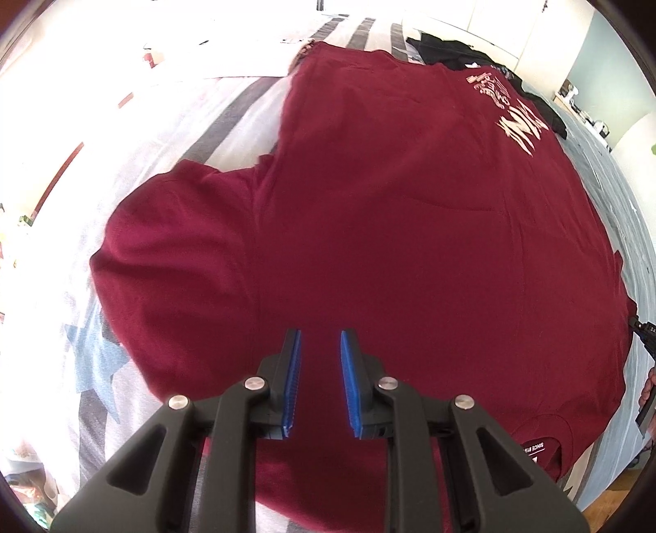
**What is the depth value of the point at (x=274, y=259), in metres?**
0.172 m

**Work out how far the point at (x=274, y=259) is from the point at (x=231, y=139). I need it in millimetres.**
162 mm

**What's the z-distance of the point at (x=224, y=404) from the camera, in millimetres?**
67 mm

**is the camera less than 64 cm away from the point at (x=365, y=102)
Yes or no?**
Yes

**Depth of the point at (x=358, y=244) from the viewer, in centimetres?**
18.2 cm

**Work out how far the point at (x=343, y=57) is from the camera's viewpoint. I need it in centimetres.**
32.7 cm

